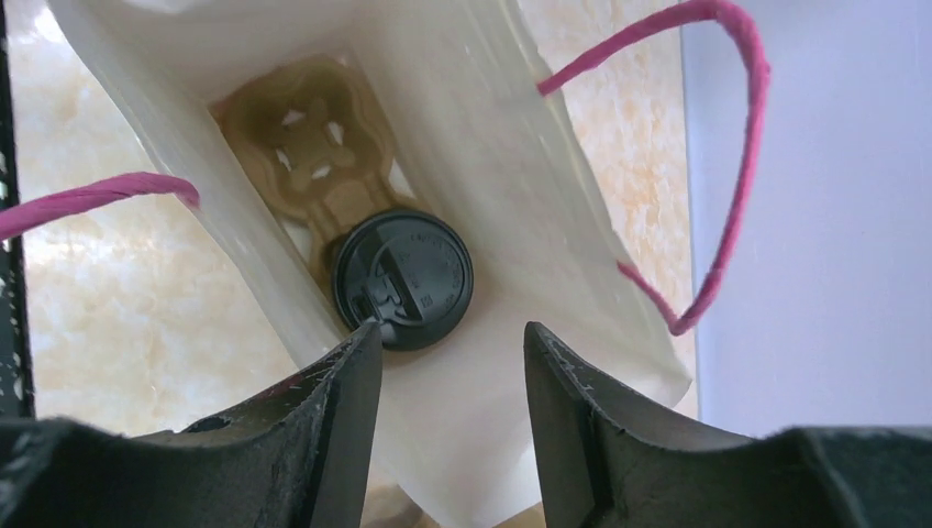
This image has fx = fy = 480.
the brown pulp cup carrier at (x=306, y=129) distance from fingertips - 25 centimetres
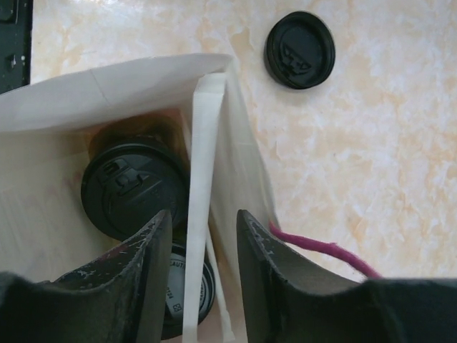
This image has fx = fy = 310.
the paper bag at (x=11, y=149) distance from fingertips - 11 centimetres
